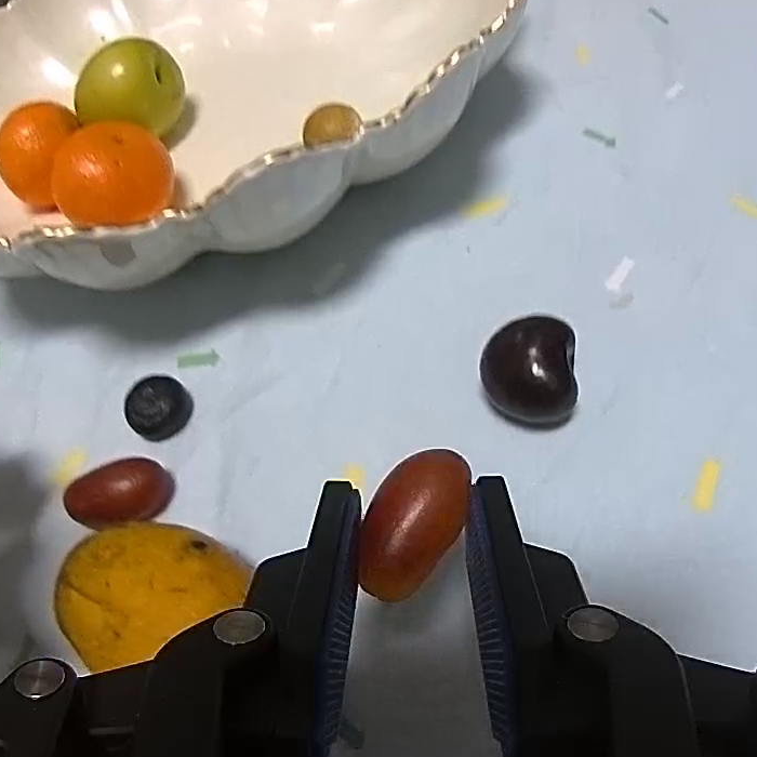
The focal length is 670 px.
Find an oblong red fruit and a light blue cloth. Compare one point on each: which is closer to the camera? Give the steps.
Oblong red fruit: at (415, 538), depth ≈ 10.8 cm
Light blue cloth: at (727, 251), depth ≈ 21.1 cm
Compare the depths: 10.8 < 21.1
Closer: oblong red fruit
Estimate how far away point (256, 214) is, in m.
0.175
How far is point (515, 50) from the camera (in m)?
0.293
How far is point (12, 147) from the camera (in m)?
0.223
